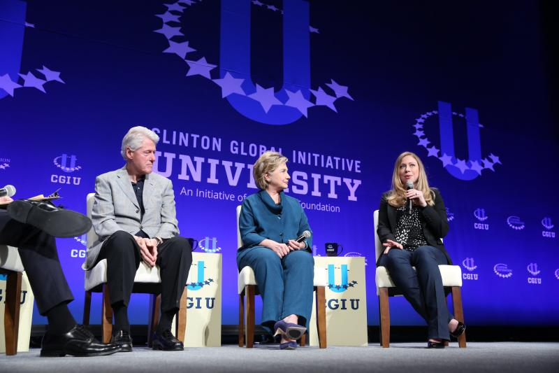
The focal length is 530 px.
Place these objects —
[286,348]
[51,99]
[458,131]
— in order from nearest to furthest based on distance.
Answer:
[286,348] < [51,99] < [458,131]

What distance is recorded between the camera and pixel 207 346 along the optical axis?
3016 millimetres

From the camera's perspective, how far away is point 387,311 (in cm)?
293

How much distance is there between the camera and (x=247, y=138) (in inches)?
157

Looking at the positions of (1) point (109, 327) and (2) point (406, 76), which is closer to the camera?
(1) point (109, 327)

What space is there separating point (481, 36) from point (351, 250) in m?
2.81

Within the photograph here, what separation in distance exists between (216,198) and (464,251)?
2.32 metres

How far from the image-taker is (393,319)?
13.7 feet

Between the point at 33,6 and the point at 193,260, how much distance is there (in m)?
1.97

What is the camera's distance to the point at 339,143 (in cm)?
434

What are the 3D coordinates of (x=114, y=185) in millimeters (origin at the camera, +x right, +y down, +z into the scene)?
(-807, -3, 2570)

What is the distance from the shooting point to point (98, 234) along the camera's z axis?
2.44 m

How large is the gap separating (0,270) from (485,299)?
391cm

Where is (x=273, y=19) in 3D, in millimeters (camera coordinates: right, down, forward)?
(-48, -1353, 4285)

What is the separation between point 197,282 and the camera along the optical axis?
3.13 m

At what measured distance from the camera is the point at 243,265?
9.29 feet

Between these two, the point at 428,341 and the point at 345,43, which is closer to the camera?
the point at 428,341

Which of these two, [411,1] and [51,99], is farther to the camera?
[411,1]

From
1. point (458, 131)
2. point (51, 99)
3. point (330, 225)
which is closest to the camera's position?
point (51, 99)

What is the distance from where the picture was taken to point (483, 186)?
4918 millimetres

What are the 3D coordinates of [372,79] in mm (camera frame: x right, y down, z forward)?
(827, -948, 4668)

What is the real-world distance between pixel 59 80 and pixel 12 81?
0.27m

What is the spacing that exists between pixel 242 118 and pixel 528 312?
10.4 ft
